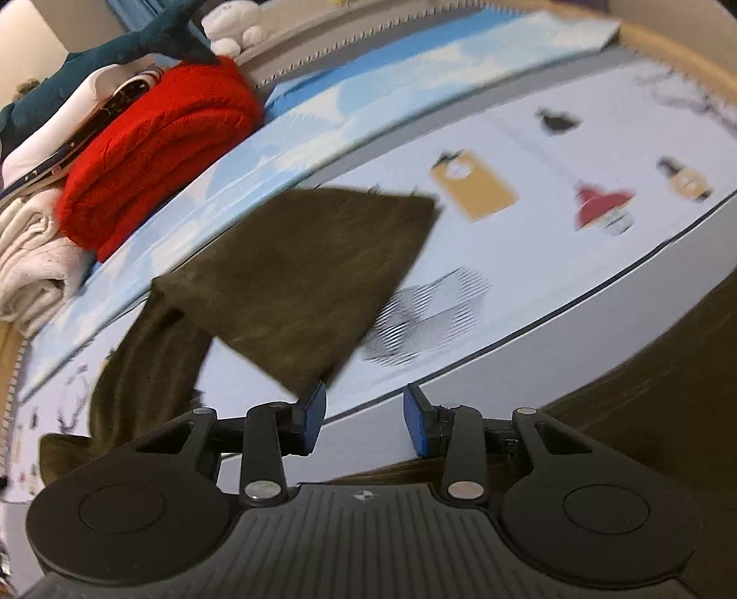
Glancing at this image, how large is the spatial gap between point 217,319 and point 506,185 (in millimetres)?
344

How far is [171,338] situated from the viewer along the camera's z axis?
15.34 inches

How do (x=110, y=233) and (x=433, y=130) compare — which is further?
(x=110, y=233)

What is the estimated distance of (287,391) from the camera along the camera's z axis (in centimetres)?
29.8

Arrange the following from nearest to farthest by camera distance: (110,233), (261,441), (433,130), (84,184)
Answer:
(261,441), (433,130), (84,184), (110,233)

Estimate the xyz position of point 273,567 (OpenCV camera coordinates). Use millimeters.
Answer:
(-13, 37, 38)

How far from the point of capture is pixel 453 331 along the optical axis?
27.3 cm

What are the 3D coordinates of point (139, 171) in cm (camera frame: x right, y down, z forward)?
(-48.8, -29.7, 58.4)

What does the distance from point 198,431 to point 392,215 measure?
0.309m

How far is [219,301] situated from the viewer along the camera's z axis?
36.7cm

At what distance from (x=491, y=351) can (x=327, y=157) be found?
1.238 feet

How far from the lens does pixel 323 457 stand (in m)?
0.252

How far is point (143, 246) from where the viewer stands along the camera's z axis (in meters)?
0.610

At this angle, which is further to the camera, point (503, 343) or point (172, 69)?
point (172, 69)

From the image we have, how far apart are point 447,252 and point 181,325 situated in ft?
1.064

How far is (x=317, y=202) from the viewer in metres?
0.379

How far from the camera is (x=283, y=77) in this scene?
36.27 inches

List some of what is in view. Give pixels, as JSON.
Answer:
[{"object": "pants", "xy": [669, 369]}, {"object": "dark plush toy", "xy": [120, 51]}]
